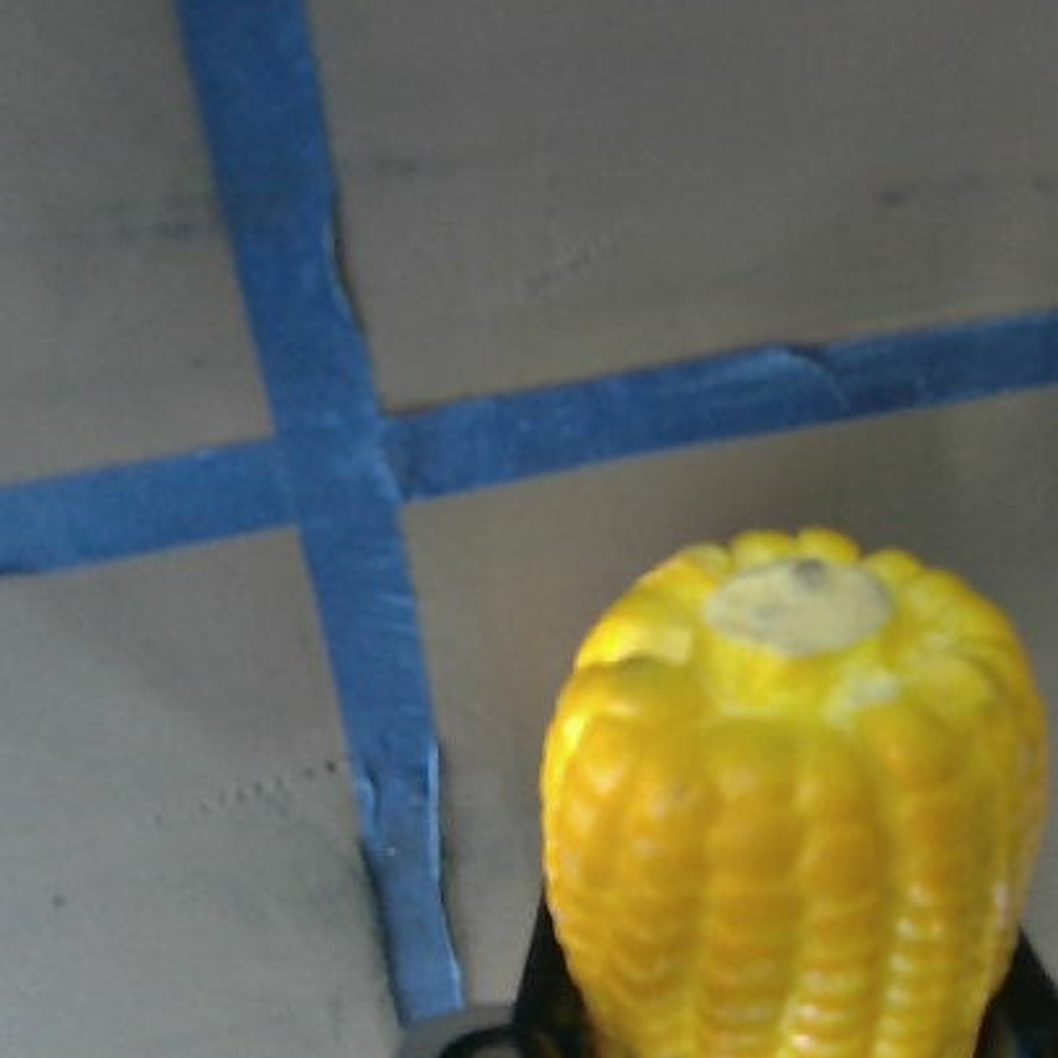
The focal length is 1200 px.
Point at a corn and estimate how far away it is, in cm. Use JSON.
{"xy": [794, 753], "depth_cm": 10.7}
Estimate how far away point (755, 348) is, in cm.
12.8
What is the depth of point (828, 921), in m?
0.107
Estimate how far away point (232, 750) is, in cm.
13.3
